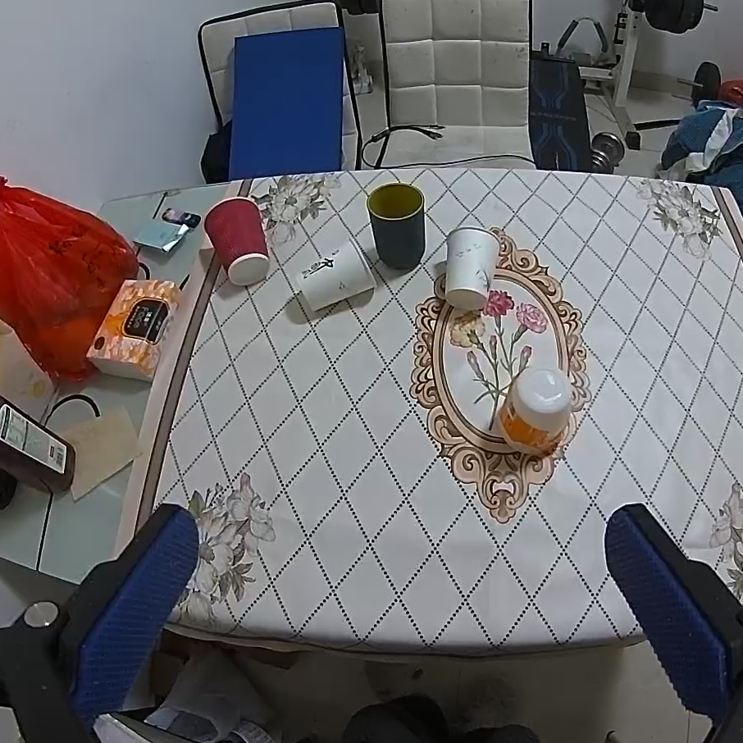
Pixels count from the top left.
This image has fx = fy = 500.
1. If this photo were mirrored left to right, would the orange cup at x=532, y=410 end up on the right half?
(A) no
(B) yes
A
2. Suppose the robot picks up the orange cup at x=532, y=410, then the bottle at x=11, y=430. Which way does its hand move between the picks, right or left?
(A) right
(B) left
B
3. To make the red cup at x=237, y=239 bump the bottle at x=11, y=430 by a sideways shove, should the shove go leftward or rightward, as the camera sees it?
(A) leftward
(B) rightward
A
